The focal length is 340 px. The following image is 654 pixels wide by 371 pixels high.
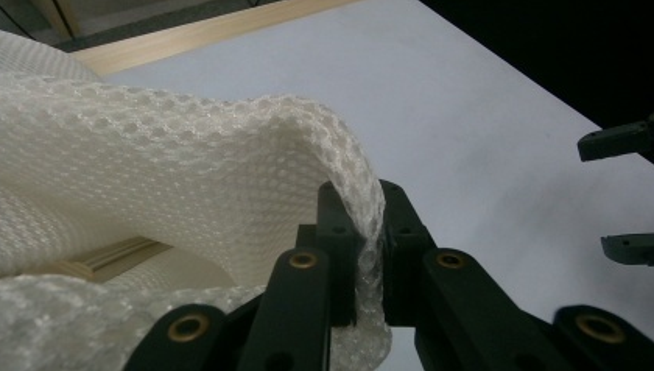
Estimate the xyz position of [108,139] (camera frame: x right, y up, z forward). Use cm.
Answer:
(-7.7, 1.6, 11.7)

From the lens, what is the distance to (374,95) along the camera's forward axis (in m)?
0.352

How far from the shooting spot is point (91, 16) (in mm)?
1049

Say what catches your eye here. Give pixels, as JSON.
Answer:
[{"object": "honeycomb mesh cloth", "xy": [173, 178]}]

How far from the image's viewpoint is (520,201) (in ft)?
1.027

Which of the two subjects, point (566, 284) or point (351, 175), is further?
point (566, 284)

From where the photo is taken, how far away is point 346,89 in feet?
1.143

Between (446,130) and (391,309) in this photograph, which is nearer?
(391,309)

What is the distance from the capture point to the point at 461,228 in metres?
0.286

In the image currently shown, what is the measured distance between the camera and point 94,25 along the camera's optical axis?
1.068 meters

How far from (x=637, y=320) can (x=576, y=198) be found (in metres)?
0.110

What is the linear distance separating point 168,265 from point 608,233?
0.370 m

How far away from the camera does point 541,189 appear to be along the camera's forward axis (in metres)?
0.325

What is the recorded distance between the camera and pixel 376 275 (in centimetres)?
8.7

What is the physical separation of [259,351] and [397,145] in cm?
28.8

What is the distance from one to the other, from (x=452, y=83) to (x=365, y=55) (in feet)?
0.346

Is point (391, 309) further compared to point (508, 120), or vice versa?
point (508, 120)

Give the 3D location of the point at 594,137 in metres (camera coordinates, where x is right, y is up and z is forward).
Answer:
(0.200, 0.036, 0.252)
